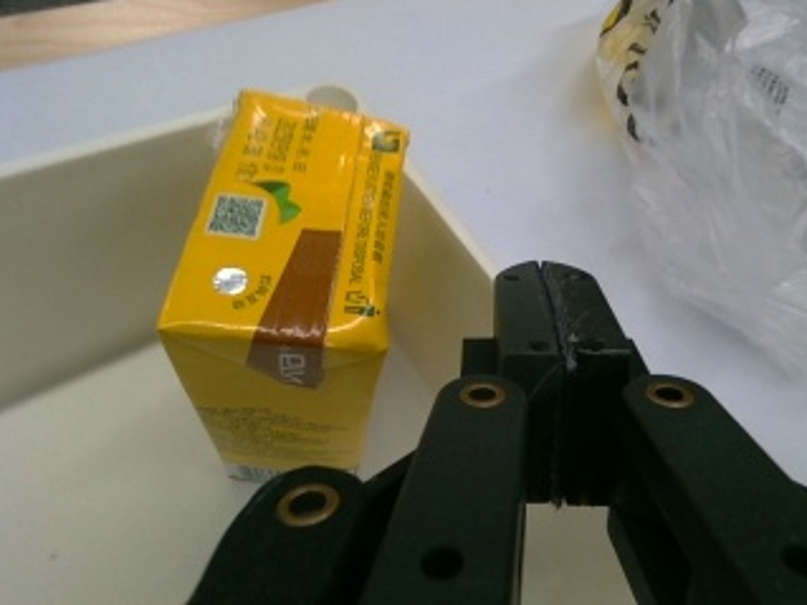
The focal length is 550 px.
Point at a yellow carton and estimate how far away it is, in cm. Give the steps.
Position in the image: (271, 322)
Edge pixels: (177, 267), (386, 317)
Apparent size = √((386 - 177)² + (317 - 267)²) = 215 px
True size ≈ 3.9 cm
Depth = focal length × true size / apparent size = 550 × 3.9 / 215 = 10.0 cm
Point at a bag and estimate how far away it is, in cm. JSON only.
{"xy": [793, 241], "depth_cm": 20.1}
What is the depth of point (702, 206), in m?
0.219
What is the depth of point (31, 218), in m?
0.140
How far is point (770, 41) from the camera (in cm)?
36.4
